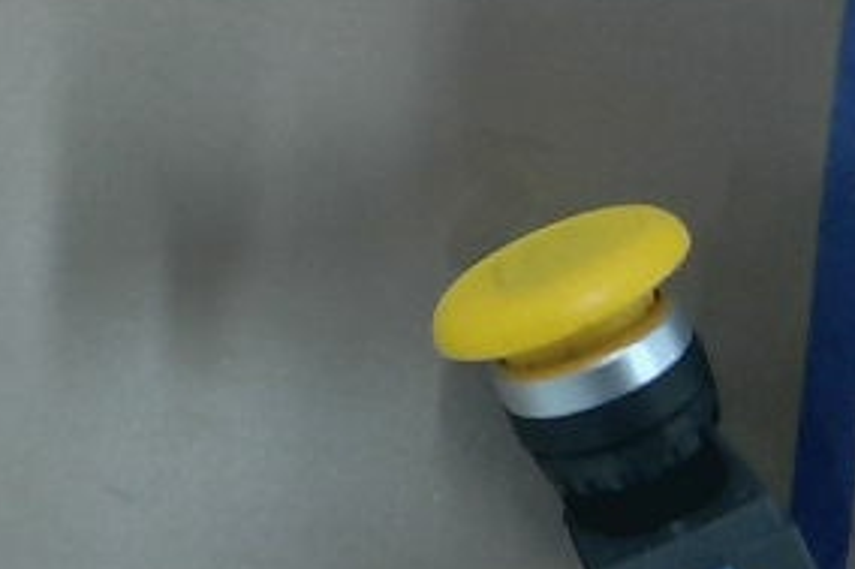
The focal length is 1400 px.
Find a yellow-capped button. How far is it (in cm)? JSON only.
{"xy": [561, 296], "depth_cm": 18.5}
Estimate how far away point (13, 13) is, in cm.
22.7
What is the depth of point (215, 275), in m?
0.227
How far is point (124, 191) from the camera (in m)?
0.227
